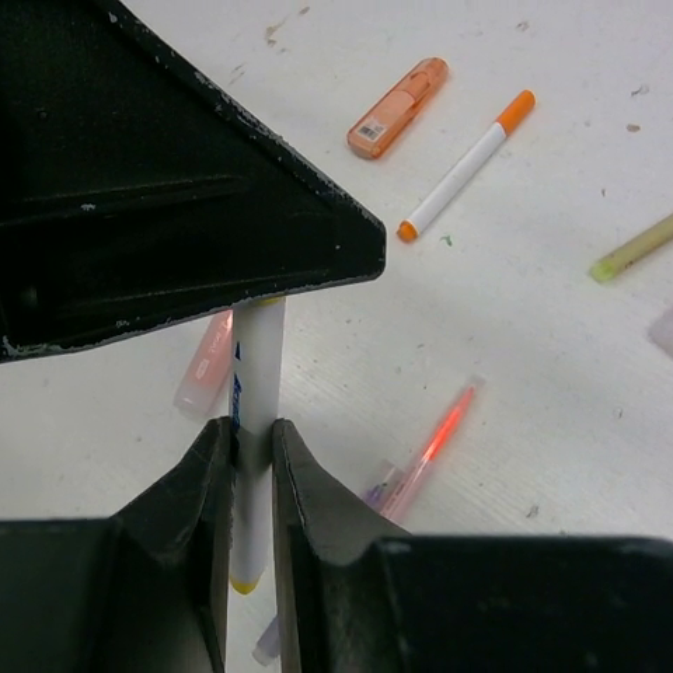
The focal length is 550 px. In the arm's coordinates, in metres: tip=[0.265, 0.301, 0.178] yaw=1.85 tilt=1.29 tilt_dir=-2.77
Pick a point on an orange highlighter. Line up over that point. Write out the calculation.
Orange highlighter: at (398, 107)
Spot straight below the gripper: (250, 411)
Error right in the image ~ 0.055 m
Error up in the image ~ 0.241 m
Image right, in the arm's axes = (cos(yaw), sin(yaw)) = (cos(1.85), sin(1.85)) = (-0.276, 0.961)
Image up, in the arm's axes = (-sin(yaw), cos(yaw)) = (-0.961, -0.276)
Move = error right * image right + error up * image up = 0.055 * (-0.276, 0.961) + 0.241 * (-0.961, -0.276) = (-0.247, -0.014) m
New position = tip + move = (0.265, 0.301) + (-0.247, -0.014) = (0.018, 0.287) m
Distance to move = sqrt((-0.247)**2 + (-0.014)**2) = 0.247 m
Already lined up (within 0.02 m)? 0.247 >= 0.02, so no
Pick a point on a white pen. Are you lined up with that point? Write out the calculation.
White pen: at (258, 368)
Spot straight below the gripper: (250, 411)
Error right in the image ~ 0.009 m
Error up in the image ~ 0.005 m
Image right, in the arm's axes = (cos(yaw), sin(yaw)) = (cos(1.85), sin(1.85)) = (-0.276, 0.961)
Image up, in the arm's axes = (-sin(yaw), cos(yaw)) = (-0.961, -0.276)
Move = error right * image right + error up * image up = 0.009 * (-0.276, 0.961) + 0.005 * (-0.961, -0.276) = (-0.007, 0.007) m
New position = tip + move = (0.265, 0.301) + (-0.007, 0.007) = (0.258, 0.308) m
Distance to move = sqrt((-0.007)**2 + 0.007**2) = 0.010 m
Lined up (within 0.02 m)? 0.010 < 0.02, so yes
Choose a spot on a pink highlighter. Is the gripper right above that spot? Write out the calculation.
Pink highlighter: at (205, 365)
Spot straight below the gripper: (250, 411)
Error right in the image ~ -0.077 m
Error up in the image ~ 0.077 m
Image right, in the arm's axes = (cos(yaw), sin(yaw)) = (cos(1.85), sin(1.85)) = (-0.276, 0.961)
Image up, in the arm's axes = (-sin(yaw), cos(yaw)) = (-0.961, -0.276)
Move = error right * image right + error up * image up = -0.077 * (-0.276, 0.961) + 0.077 * (-0.961, -0.276) = (-0.053, -0.095) m
New position = tip + move = (0.265, 0.301) + (-0.053, -0.095) = (0.212, 0.206) m
Distance to move = sqrt((-0.053)**2 + (-0.095)**2) = 0.109 m
Lined up (within 0.02 m)? 0.109 >= 0.02, so no
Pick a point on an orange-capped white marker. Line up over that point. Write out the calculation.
Orange-capped white marker: at (466, 166)
Spot straight below the gripper: (250, 411)
Error right in the image ~ 0.089 m
Error up in the image ~ 0.190 m
Image right, in the arm's axes = (cos(yaw), sin(yaw)) = (cos(1.85), sin(1.85)) = (-0.276, 0.961)
Image up, in the arm's axes = (-sin(yaw), cos(yaw)) = (-0.961, -0.276)
Move = error right * image right + error up * image up = 0.089 * (-0.276, 0.961) + 0.190 * (-0.961, -0.276) = (-0.207, 0.033) m
New position = tip + move = (0.265, 0.301) + (-0.207, 0.033) = (0.058, 0.334) m
Distance to move = sqrt((-0.207)**2 + 0.033**2) = 0.210 m
Already lined up (within 0.02 m)? 0.210 >= 0.02, so no
